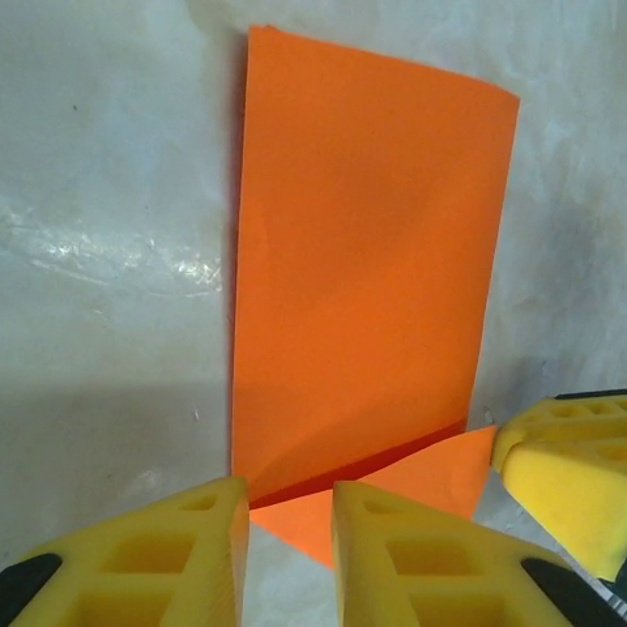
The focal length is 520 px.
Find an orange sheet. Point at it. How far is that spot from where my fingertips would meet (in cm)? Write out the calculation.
Where the fingertips would meet: at (291, 505), depth ≈ 9.4 cm
Orange sheet: at (378, 156), depth ≈ 12.0 cm
Ahead = object depth − fingertip depth = 12.0 − 9.4 = 2.6 cm
Right of the fingertips ≈ 2.1 cm
Down from the fingertips ≈ -7.2 cm
Total distance = √(ahead² + right² + down²) = √(2.6² + 2.1² + (-7.2)²) = 7.9 cm
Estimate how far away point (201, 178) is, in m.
0.09
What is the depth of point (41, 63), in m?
0.07
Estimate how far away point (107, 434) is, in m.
0.09
